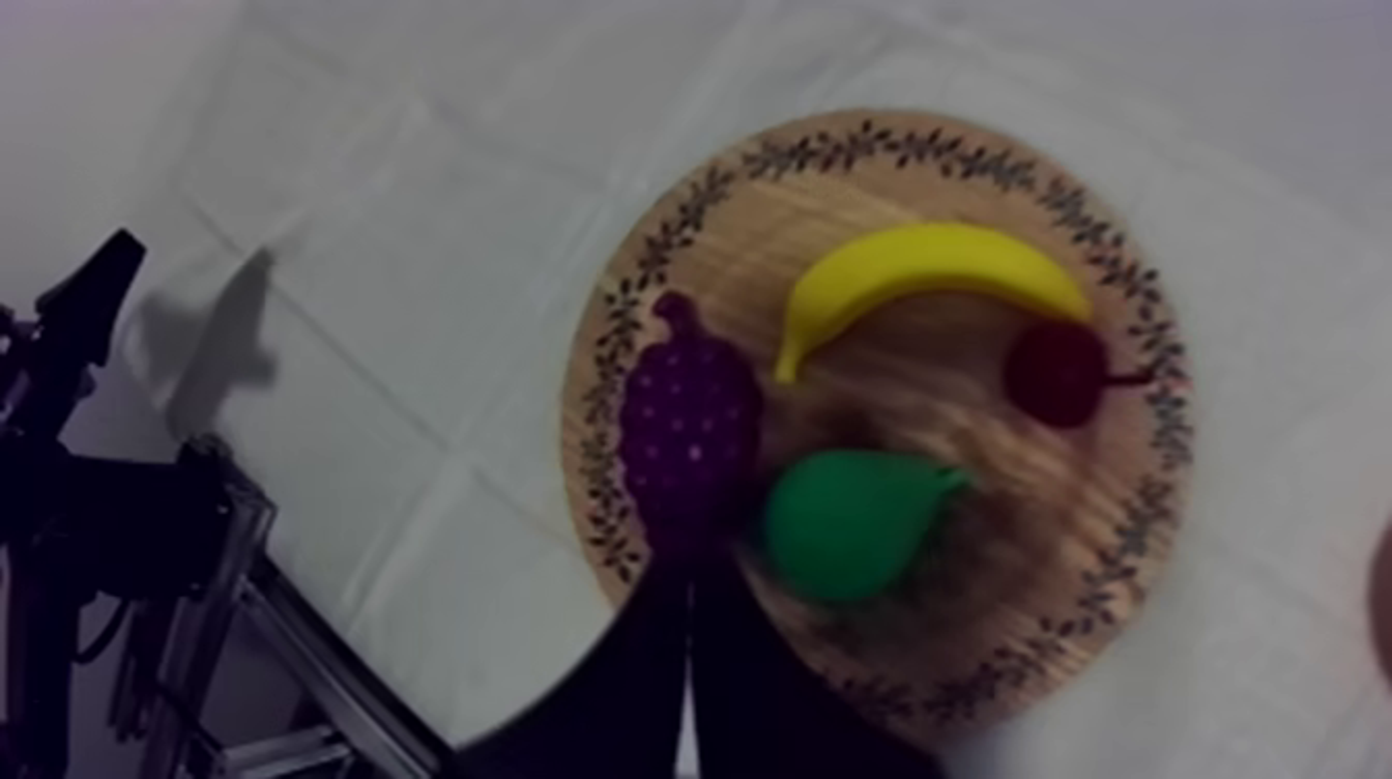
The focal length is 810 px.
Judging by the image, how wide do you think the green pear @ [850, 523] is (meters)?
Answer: 0.066 meters.
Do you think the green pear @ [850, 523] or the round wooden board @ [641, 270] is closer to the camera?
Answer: The green pear.
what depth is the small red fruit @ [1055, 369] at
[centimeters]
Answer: 31.1 centimeters.
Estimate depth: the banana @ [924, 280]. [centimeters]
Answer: 35.2 centimeters.
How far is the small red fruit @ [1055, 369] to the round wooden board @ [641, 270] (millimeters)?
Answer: 211 millimeters.
